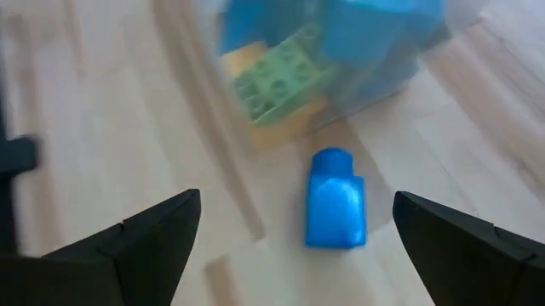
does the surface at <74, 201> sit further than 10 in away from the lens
Nope
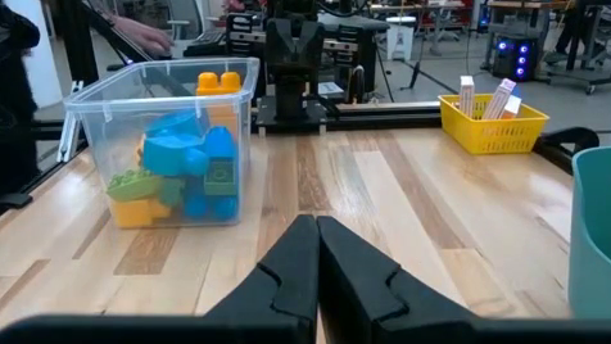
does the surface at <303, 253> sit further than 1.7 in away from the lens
Yep
